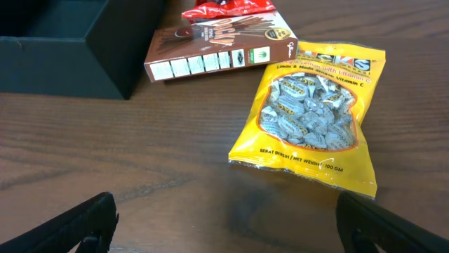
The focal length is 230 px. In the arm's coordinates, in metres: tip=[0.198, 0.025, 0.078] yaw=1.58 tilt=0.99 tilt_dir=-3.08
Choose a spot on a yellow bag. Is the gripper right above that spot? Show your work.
Yellow bag: pixel (302, 137)
Going straight down, the gripper lands at: (231, 235)
Gap right in the picture ≈ 0.058 m
Gap up in the picture ≈ 0.066 m
Picture right, in the arm's axes = (cos(yaw), sin(yaw)) = (cos(1.58), sin(1.58)) = (-0.009, 1.000)
Picture up, in the arm's axes = (-sin(yaw), cos(yaw)) = (-1.000, -0.009)
Move = gap right × picture right + gap up × picture up = 0.058 × (-0.009, 1.000) + 0.066 × (-1.000, -0.009) = (-0.067, 0.057) m
Target = tip + move = (0.198, 0.025) + (-0.067, 0.057) = (0.131, 0.082) m
Length of the move = √((-0.067)² + 0.057²) = 0.088 m
Lined up (within 0.02 m)? 0.088 ≥ 0.02, so no
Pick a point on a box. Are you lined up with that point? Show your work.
Box: pixel (226, 44)
Going straight down, the gripper lands at: (231, 235)
Gap right in the picture ≈ -0.001 m
Gap up in the picture ≈ 0.161 m
Picture right, in the arm's axes = (cos(yaw), sin(yaw)) = (cos(1.58), sin(1.58)) = (-0.009, 1.000)
Picture up, in the arm's axes = (-sin(yaw), cos(yaw)) = (-1.000, -0.009)
Move = gap right × picture right + gap up × picture up = -0.001 × (-0.009, 1.000) + 0.161 × (-1.000, -0.009) = (-0.161, -0.002) m
Target = tip + move = (0.198, 0.025) + (-0.161, -0.002) = (0.037, 0.023) m
Length of the move = √((-0.161)² + (-0.002)²) = 0.161 m
Lined up (within 0.02 m)? 0.161 ≥ 0.02, so no
